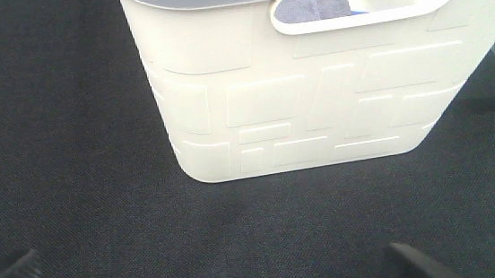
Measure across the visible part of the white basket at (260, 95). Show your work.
Actual size ≈ 21.0 cm
Opposite edges: (153, 87), (479, 62)
Size in the image = √((479 - 153)² + (87 - 62)²) = 327 px
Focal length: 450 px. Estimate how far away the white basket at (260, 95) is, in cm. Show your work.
Depth = focal length · actual size / size in the image = 450 · 21.0 / 327 = 28.9 cm
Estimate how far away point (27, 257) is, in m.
0.10
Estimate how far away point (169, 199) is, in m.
0.38
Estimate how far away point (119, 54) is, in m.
0.48
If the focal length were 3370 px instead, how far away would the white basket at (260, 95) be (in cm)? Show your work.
Depth = focal length · actual size / size in the image = 3370 · 21.0 / 327 = 216.4 cm
